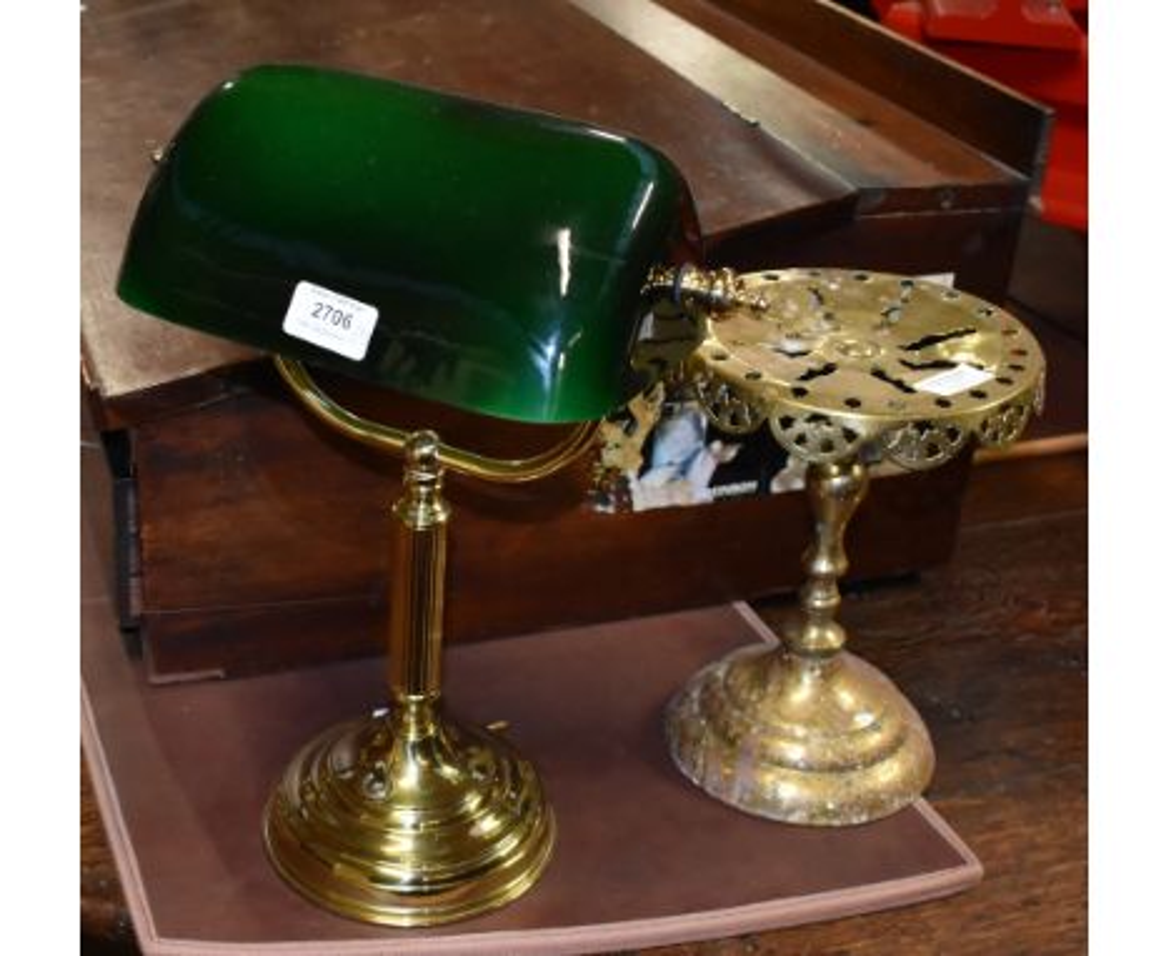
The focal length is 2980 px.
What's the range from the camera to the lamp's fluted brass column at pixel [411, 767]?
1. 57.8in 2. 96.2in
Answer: 1
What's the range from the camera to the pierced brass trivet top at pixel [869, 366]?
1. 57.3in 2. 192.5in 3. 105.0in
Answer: 1
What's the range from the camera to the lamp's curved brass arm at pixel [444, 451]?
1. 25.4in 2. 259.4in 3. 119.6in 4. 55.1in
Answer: 4
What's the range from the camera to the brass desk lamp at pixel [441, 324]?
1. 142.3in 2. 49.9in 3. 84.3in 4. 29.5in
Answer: 2
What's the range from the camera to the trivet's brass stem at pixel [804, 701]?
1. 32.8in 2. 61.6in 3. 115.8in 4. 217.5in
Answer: 2
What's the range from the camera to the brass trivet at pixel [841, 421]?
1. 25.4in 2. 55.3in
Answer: 2
